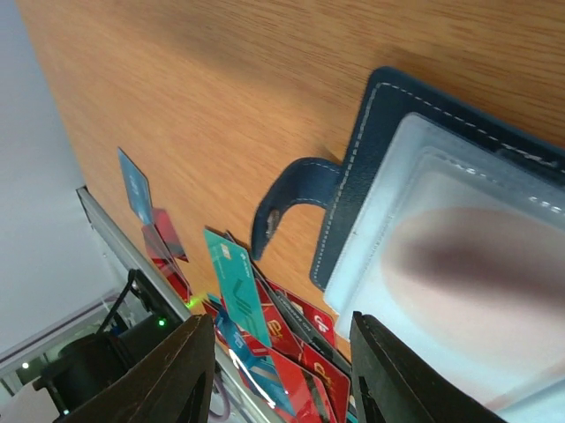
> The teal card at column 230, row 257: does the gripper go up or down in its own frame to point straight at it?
down
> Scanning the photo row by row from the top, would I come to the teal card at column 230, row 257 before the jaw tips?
yes
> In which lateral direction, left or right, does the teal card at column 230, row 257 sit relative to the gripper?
left
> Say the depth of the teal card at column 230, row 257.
about 23.3 centimeters
